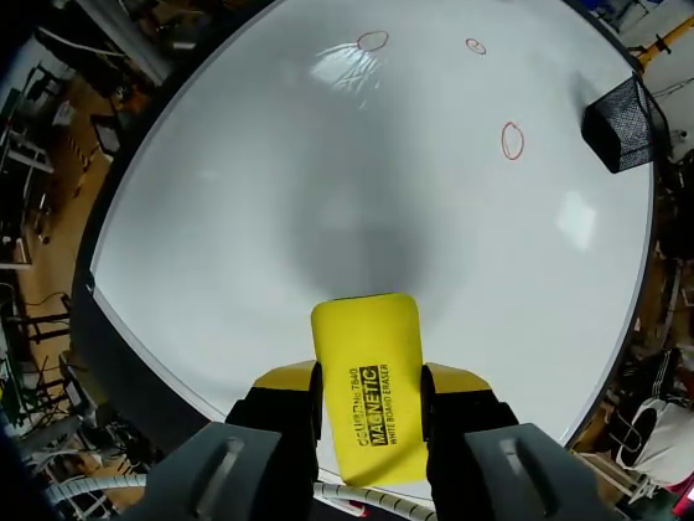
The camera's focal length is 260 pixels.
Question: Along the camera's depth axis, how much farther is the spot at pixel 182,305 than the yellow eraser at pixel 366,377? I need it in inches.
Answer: 3.5

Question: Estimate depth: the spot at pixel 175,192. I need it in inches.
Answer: 7.5

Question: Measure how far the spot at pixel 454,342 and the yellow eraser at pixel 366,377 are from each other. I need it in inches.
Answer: 4.3

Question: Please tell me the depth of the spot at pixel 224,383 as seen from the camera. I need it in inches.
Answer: 7.3

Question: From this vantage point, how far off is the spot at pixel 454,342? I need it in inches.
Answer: 7.1

